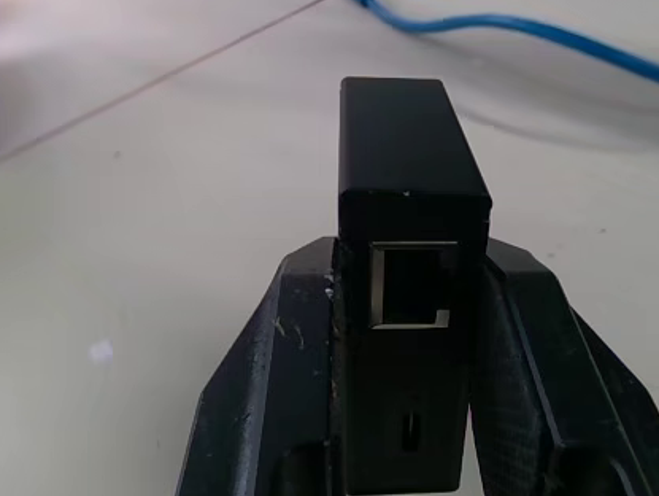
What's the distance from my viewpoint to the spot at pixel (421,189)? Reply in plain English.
Close to 7.9 centimeters.
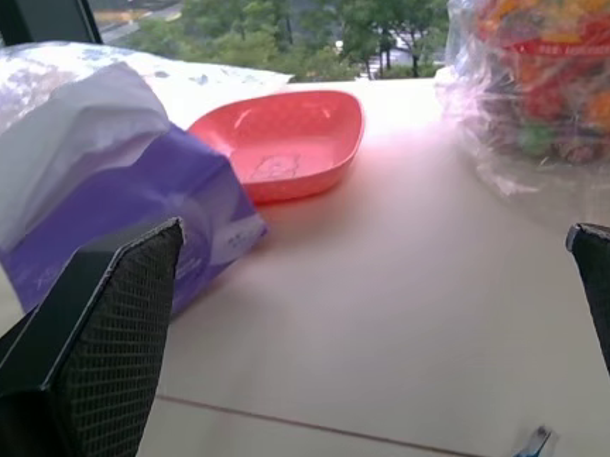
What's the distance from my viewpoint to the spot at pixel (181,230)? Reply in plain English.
Close to 10.0 centimeters.
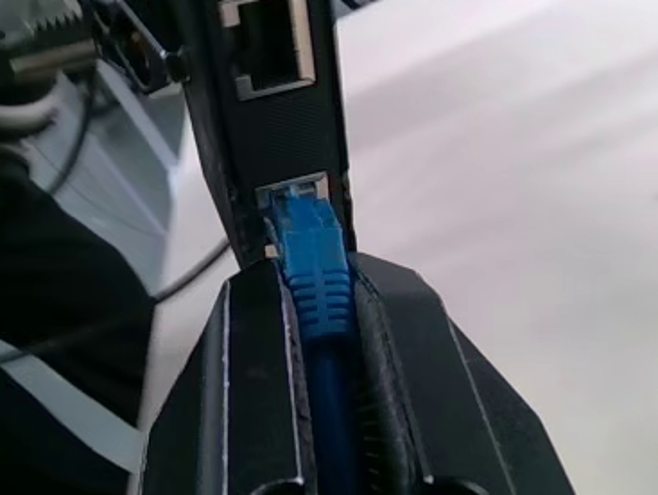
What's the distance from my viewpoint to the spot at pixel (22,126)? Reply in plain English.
Close to 31.8 centimeters.
